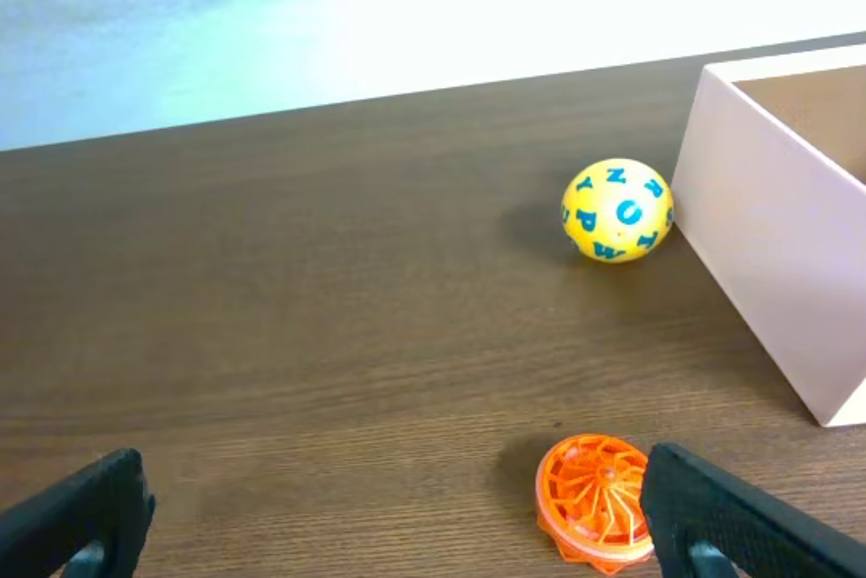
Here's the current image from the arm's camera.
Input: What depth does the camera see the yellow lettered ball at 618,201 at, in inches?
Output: 11.9 inches
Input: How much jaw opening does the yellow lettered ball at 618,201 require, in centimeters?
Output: 6.2 centimeters
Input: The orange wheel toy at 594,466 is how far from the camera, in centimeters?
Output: 22.0 centimeters
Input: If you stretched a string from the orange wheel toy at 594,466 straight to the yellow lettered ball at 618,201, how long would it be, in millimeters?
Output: 157 millimeters
